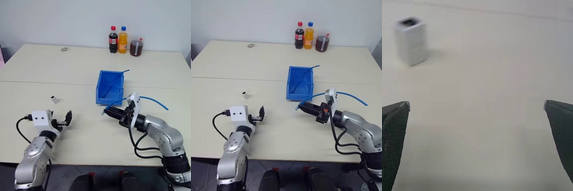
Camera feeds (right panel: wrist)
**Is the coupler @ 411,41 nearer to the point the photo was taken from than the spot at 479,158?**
nope

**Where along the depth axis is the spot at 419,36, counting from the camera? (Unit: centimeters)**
15.5 cm

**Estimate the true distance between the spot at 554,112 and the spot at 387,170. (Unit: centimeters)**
7.6 cm

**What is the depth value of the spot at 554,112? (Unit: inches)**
3.8 in

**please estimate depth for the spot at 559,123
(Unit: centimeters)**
9.2 cm

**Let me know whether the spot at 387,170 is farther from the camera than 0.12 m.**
nope

